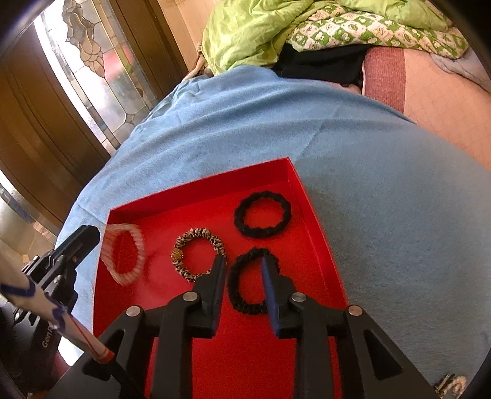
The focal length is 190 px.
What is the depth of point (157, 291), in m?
0.171
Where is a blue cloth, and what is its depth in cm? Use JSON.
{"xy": [401, 203], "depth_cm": 16.5}
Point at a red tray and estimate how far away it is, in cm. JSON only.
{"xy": [254, 365], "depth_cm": 11.8}
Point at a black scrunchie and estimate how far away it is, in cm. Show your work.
Position in the image: (246, 230)
Opposite edges: (234, 217), (291, 212)
Size in the image = √((291 − 234)² + (217 − 212)²) = 57 px
Actual size ≈ 5.8 cm
Depth = focal length × actual size / size in the image = 190 × 5.8 / 57 = 19.3 cm
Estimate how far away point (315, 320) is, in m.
0.060
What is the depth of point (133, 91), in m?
0.639
